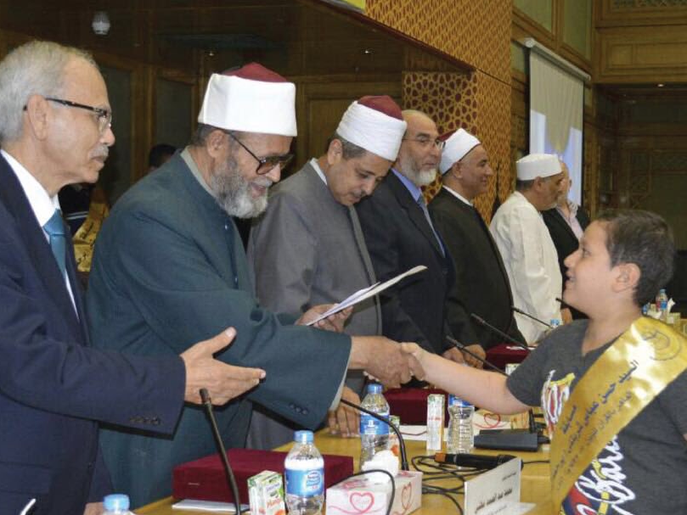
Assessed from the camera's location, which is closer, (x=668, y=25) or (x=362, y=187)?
(x=362, y=187)

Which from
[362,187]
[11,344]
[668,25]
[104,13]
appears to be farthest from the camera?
[668,25]

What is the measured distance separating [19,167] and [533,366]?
1064 millimetres

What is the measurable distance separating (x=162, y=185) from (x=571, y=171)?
771 cm

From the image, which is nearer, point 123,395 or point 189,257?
point 123,395

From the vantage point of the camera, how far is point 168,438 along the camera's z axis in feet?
7.35

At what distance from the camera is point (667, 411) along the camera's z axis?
1.93 meters

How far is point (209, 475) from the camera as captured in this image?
205cm

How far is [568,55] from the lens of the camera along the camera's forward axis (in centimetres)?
978

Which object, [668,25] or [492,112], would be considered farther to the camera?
[668,25]

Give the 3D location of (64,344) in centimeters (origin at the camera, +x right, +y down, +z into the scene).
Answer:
(-46, 15, 187)

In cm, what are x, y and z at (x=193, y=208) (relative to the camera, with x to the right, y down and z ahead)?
(-32, -10, 236)

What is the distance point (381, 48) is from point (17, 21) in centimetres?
204

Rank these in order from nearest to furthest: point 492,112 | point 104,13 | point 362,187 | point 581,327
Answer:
point 581,327
point 362,187
point 104,13
point 492,112

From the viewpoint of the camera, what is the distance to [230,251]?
97.3 inches

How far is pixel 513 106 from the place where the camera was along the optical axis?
8317 millimetres

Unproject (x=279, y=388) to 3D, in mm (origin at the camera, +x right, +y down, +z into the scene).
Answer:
(-128, 264, 2255)

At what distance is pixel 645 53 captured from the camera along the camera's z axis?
10.6 meters

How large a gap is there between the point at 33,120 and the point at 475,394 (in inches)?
41.2

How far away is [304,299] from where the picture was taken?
9.91 ft

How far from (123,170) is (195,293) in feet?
17.8

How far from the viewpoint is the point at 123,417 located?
1902 millimetres

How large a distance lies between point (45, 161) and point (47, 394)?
1.53ft
